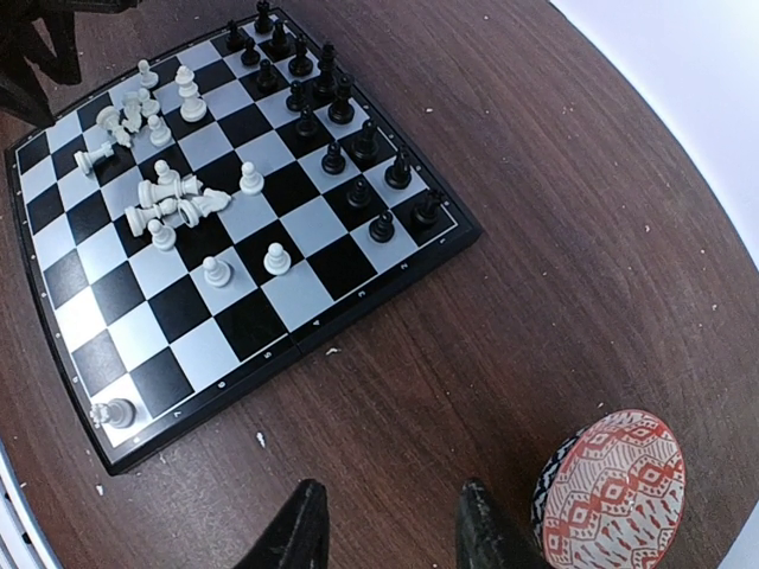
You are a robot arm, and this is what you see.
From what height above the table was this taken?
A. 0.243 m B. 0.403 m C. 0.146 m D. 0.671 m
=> A
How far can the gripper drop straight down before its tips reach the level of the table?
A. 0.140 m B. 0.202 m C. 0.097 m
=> A
